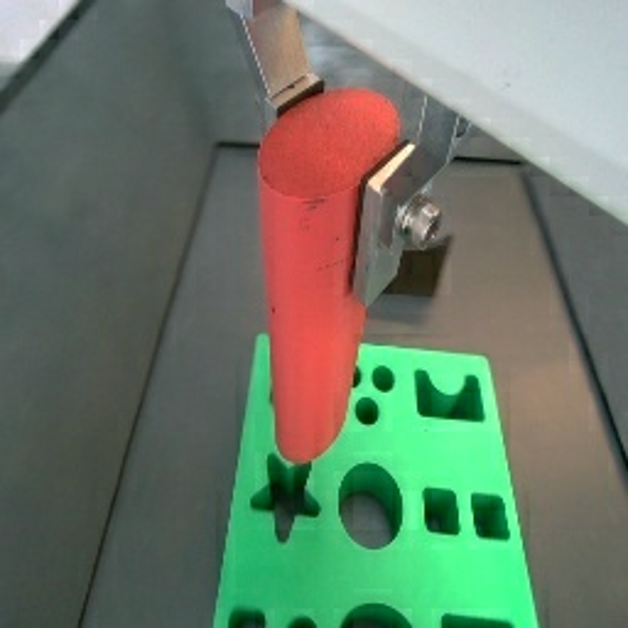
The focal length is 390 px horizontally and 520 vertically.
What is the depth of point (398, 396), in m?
0.35
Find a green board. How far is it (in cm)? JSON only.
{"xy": [420, 437], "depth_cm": 33.5}
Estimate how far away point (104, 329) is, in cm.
38.9
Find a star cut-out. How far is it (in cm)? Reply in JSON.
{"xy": [285, 496], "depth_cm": 35.6}
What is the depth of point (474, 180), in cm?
59.4
